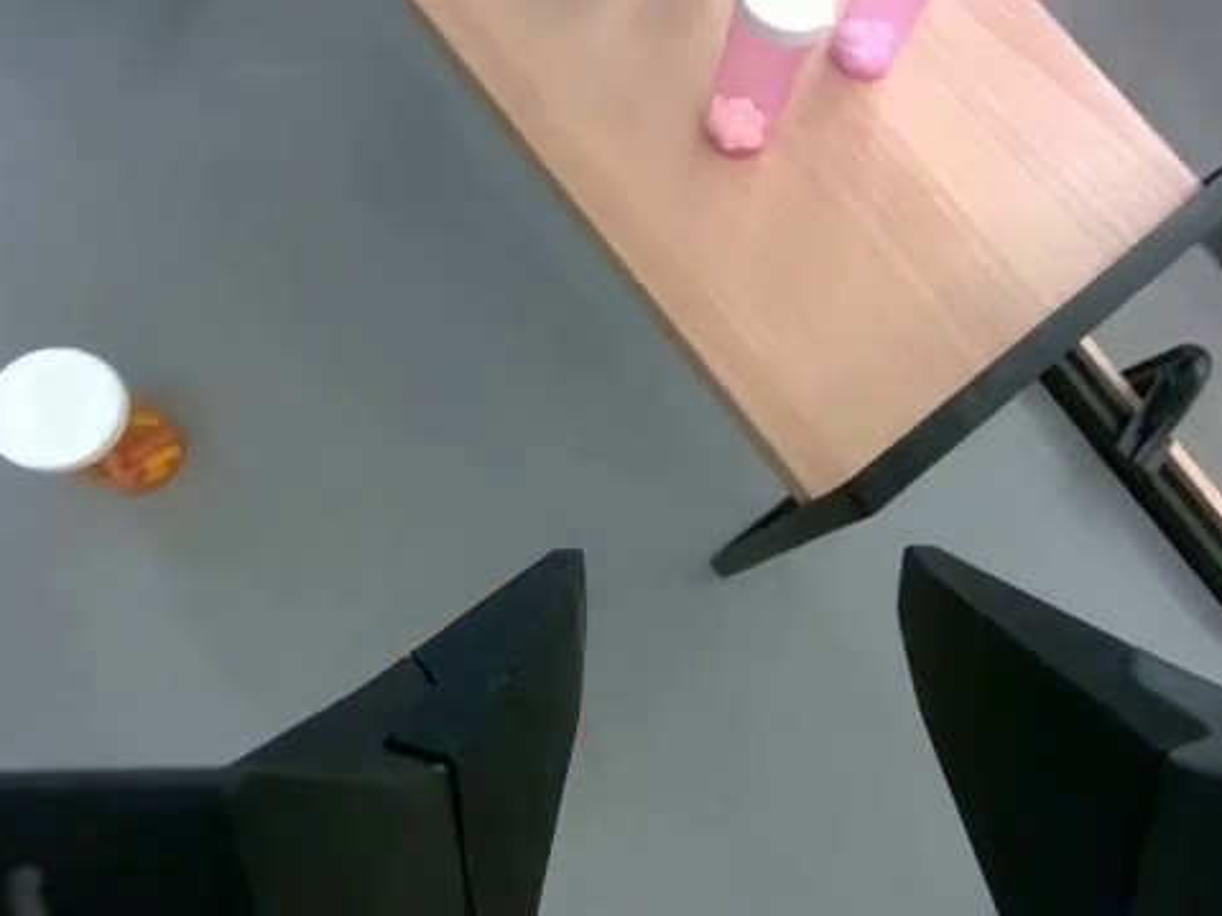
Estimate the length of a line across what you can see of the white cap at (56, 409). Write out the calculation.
Actual span ≈ 4.6 cm
Opposite edges: (56, 348), (56, 470)
Apparent span = 470 − 348 = 122 px
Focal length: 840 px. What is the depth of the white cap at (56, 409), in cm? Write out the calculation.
Depth = focal length × actual span ÷ apparent span = 840 × 4.6 ÷ 122 = 31.7 cm
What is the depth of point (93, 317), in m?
0.376
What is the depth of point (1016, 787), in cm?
8.2
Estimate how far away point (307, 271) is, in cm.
39.7
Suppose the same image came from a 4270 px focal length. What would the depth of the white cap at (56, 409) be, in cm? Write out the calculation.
Depth = focal length × actual span ÷ apparent span = 4270 × 4.6 ÷ 122 = 161.0 cm
